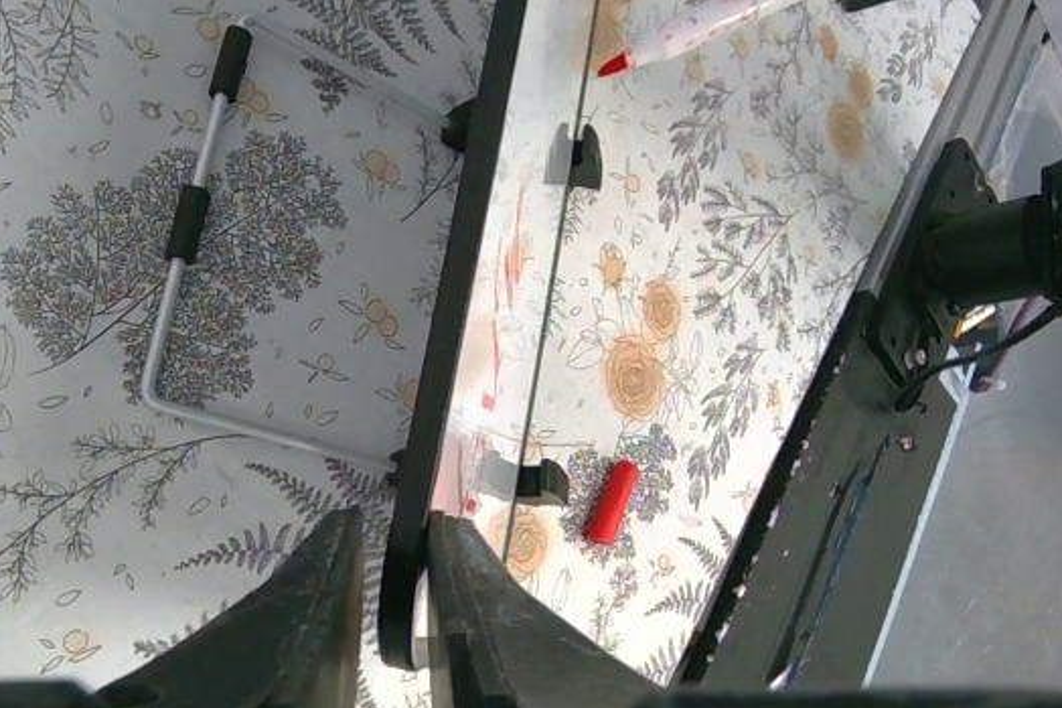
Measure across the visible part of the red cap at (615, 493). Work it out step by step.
Physical span: about 4.3 cm
Opposite edges: (596, 543), (629, 460)
Span in the image = sqrt((629 - 596)^2 + (543 - 460)^2) = 89 px
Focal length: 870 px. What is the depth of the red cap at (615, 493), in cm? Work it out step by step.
Depth = focal length * physical span / span in the image = 870 * 4.3 / 89 = 42.0 cm
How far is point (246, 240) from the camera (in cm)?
31.9
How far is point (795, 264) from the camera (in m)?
0.51
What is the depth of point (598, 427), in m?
0.41
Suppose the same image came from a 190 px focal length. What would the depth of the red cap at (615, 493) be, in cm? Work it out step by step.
Depth = focal length * physical span / span in the image = 190 * 4.3 / 89 = 9.2 cm
